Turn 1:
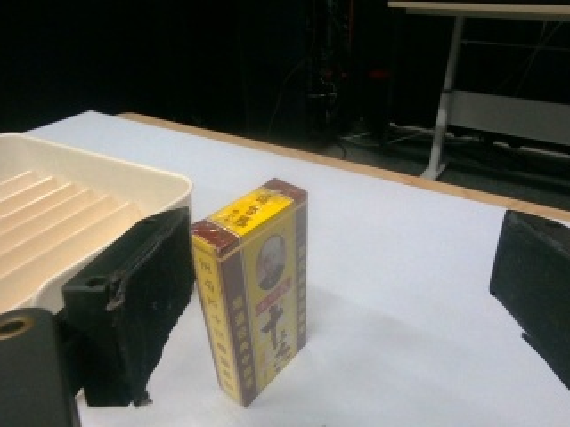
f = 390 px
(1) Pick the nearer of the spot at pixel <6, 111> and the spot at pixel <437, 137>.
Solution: The spot at pixel <6, 111>
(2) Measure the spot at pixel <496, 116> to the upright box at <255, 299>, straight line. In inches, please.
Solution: 67.5 inches
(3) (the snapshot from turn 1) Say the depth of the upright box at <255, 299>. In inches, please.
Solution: 7.6 inches
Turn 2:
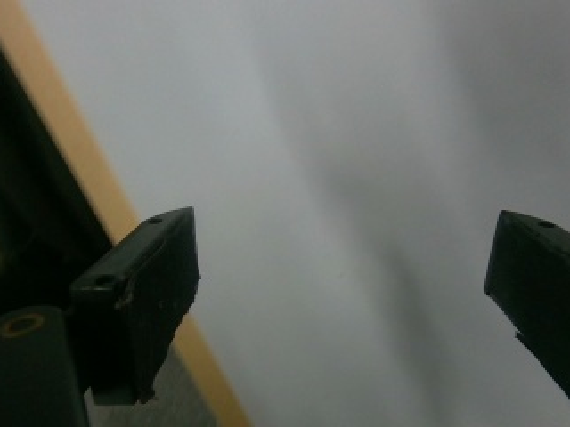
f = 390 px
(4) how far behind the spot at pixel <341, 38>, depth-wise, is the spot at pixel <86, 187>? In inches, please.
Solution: 1.5 inches
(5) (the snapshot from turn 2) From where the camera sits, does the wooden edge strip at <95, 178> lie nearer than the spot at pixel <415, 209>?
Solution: No
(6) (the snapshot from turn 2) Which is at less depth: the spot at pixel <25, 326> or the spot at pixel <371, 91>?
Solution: The spot at pixel <25, 326>
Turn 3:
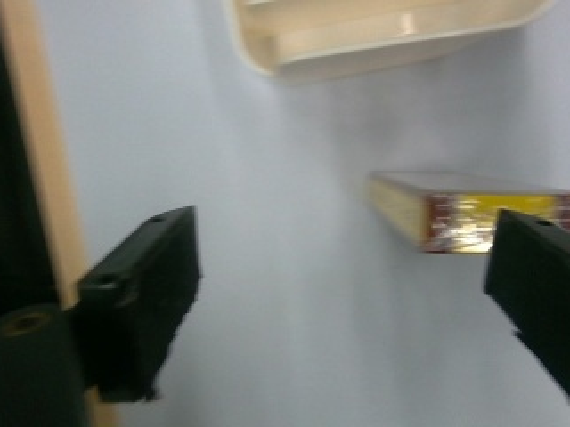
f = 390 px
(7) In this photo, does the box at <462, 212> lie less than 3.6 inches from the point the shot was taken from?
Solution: No
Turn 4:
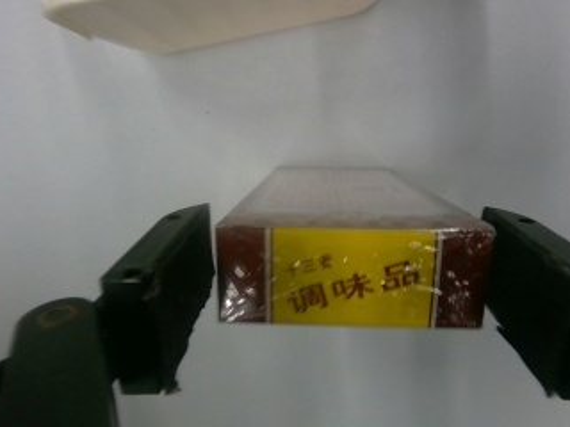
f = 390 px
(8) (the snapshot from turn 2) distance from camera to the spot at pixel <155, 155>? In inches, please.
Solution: 7.4 inches
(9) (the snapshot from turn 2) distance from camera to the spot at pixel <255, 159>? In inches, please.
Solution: 7.1 inches
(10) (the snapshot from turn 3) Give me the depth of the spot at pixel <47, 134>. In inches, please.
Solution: 10.4 inches
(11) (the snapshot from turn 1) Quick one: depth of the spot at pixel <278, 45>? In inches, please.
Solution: 65.0 inches
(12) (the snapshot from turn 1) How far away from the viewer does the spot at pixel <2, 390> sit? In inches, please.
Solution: 2.0 inches
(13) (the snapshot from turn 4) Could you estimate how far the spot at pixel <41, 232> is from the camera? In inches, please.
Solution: 8.7 inches
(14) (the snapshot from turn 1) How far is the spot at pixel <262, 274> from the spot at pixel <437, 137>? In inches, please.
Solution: 65.8 inches
